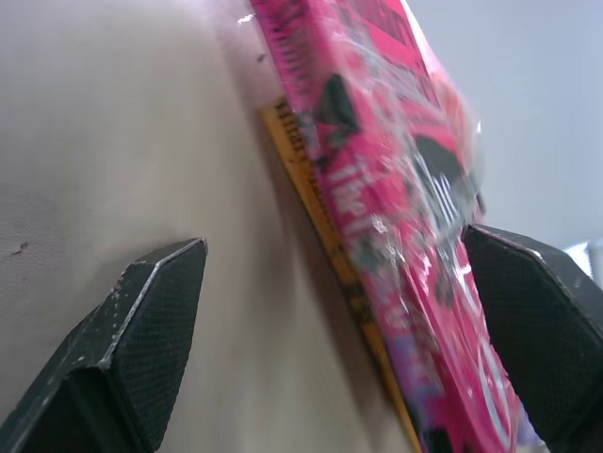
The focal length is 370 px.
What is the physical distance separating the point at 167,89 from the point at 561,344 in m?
0.118

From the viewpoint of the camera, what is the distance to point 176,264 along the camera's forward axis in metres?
0.081

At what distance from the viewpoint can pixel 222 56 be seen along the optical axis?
0.490 feet

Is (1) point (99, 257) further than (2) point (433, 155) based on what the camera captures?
No

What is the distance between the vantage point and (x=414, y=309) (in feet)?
0.355

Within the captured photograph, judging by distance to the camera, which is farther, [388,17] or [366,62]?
[388,17]

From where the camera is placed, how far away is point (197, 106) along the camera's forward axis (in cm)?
12.3

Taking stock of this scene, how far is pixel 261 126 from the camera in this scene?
15.6cm

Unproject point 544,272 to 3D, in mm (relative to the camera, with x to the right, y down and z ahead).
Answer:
(44, 8, 67)

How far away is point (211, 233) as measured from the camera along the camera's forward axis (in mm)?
109

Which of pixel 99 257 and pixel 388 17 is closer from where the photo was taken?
pixel 99 257

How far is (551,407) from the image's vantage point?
0.066 m

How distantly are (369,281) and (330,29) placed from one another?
0.256 feet

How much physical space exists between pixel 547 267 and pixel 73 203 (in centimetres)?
9.5

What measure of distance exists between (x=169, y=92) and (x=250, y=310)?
0.237 feet

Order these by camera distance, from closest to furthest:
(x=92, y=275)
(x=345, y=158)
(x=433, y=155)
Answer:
(x=92, y=275) → (x=345, y=158) → (x=433, y=155)

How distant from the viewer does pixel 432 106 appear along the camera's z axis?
7.43 inches

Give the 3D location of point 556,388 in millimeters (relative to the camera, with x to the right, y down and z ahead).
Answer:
(45, 28, 65)

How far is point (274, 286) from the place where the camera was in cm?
12.8

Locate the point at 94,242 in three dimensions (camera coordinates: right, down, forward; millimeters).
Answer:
(-45, 3, 81)

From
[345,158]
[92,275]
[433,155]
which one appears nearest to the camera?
[92,275]

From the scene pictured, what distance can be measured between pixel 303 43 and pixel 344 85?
0.063ft

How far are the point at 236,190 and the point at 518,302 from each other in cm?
8.7
